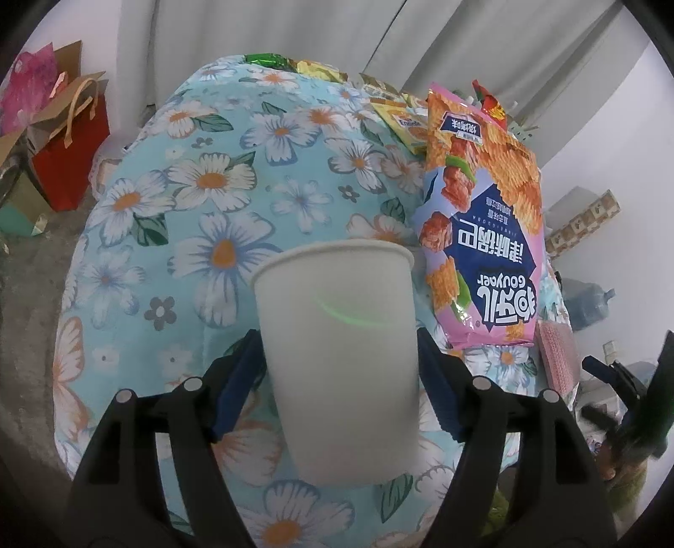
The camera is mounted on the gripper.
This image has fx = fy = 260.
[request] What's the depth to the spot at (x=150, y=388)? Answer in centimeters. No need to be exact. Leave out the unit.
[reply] 9
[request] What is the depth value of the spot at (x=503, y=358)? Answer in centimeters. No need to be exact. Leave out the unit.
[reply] 19
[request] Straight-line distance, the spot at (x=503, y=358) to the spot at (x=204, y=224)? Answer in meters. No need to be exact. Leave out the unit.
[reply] 0.26
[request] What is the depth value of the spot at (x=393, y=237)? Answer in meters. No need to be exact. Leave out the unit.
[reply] 0.20
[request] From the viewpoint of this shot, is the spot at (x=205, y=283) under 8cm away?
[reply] no
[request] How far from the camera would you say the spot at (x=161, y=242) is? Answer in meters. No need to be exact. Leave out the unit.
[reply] 0.13
